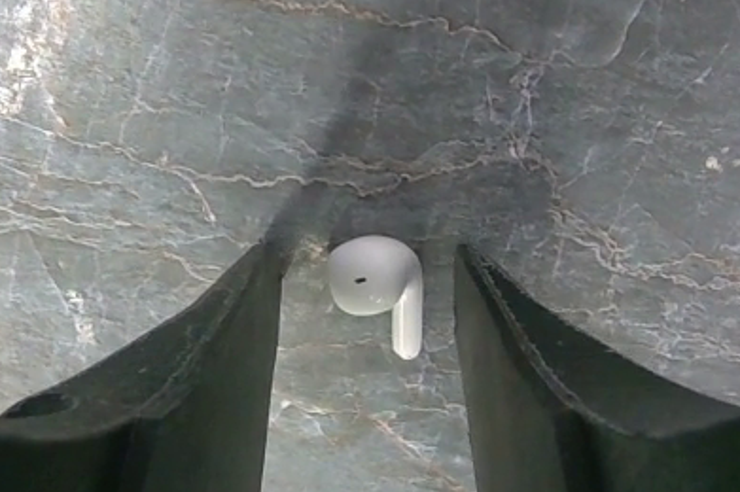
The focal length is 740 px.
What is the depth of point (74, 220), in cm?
14.8
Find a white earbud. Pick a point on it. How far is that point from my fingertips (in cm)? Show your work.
Where the fingertips would meet: at (367, 263), depth ≈ 14.9 cm
White earbud: at (373, 271), depth ≈ 14.7 cm
Ahead = object depth - fingertip depth = 14.7 - 14.9 = -0.2 cm
Right of the fingertips ≈ 0.1 cm
Down from the fingertips ≈ 0.1 cm
Total distance = √(ahead² + right² + down²) = √((-0.2)² + 0.1² + 0.1²) = 0.2 cm
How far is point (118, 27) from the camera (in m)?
0.132
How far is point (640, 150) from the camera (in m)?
0.143
